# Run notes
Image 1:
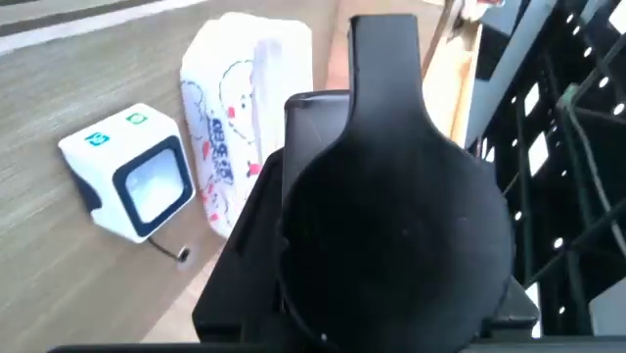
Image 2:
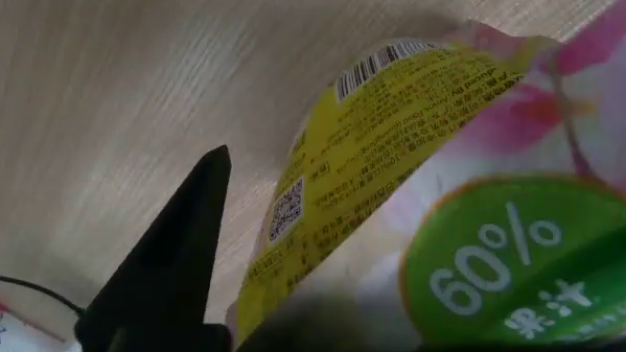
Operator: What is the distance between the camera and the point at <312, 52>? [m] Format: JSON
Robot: {"answer_m": 0.209}
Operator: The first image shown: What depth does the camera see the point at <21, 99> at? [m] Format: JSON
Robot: {"answer_m": 0.253}
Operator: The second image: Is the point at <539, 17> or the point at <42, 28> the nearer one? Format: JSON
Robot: {"answer": "point at <539, 17>"}
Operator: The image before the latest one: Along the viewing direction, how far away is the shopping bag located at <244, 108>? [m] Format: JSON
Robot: {"answer_m": 0.388}
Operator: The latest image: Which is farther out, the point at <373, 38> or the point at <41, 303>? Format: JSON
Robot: {"answer": "point at <41, 303>"}
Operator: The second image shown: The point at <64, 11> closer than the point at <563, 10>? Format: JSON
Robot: {"answer": false}
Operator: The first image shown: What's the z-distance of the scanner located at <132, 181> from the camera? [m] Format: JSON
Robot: {"answer_m": 0.316}
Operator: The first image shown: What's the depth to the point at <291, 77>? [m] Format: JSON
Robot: {"answer_m": 0.502}
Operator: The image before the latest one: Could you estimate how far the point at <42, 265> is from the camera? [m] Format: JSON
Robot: {"answer_m": 0.329}
